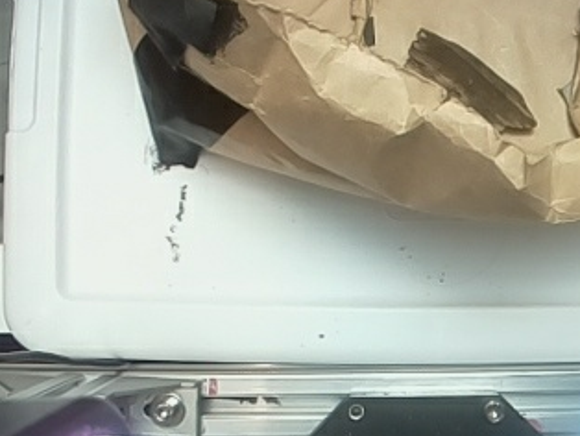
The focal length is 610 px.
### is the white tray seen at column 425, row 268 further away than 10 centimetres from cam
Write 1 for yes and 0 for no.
1

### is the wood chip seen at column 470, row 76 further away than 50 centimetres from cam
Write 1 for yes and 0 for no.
0

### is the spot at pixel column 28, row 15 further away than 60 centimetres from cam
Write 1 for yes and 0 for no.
0

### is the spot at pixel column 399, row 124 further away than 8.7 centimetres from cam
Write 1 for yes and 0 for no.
1

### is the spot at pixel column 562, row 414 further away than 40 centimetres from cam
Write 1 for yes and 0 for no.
0

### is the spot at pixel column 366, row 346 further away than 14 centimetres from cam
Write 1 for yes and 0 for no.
1

